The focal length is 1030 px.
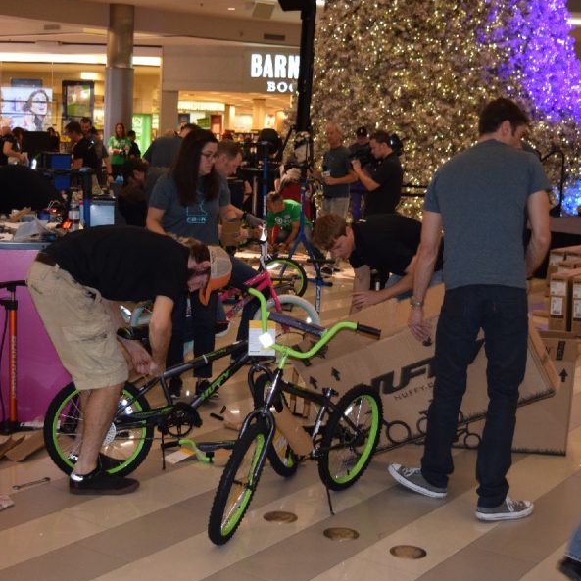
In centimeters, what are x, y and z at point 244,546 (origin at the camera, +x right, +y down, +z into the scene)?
(-17, 96, 390)

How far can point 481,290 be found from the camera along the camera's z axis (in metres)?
4.09

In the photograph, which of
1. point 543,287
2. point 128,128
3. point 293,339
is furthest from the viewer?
point 128,128

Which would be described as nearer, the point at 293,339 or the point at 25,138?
the point at 293,339

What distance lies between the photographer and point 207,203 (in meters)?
6.01

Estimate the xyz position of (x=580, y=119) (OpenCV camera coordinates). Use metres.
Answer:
(3.91, -2.31, 13.95)

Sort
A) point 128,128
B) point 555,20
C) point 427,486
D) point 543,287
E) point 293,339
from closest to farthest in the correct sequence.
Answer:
1. point 427,486
2. point 293,339
3. point 543,287
4. point 555,20
5. point 128,128

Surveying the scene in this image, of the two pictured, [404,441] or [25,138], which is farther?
[25,138]

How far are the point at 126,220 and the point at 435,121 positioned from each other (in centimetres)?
549

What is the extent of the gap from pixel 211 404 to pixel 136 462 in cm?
136

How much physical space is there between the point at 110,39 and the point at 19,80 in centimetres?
765

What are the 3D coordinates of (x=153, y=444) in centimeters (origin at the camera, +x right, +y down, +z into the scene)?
(-69, 78, 522)

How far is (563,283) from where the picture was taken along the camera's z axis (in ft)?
27.8

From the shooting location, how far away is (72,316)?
4.22 meters

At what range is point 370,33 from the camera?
13135 millimetres

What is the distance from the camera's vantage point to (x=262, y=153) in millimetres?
12978

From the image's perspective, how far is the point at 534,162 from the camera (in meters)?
4.07

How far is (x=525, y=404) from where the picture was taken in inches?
185

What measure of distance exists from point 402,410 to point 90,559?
1738mm

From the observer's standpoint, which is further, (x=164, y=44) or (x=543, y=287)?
(x=164, y=44)

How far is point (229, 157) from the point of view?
252 inches

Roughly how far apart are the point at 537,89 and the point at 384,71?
203cm

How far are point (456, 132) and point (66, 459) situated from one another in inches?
372
